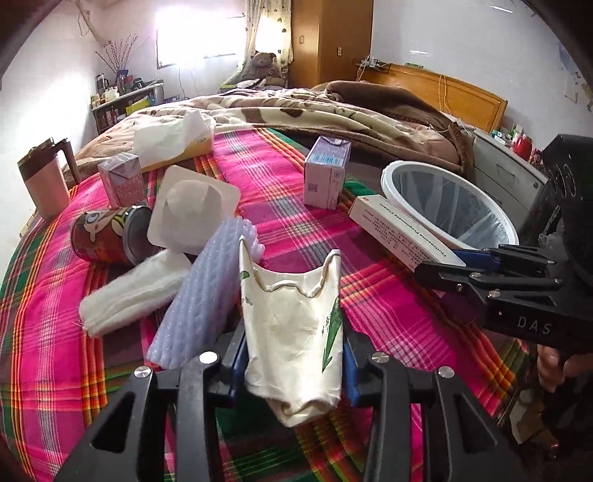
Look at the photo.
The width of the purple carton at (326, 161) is 3.8 cm.
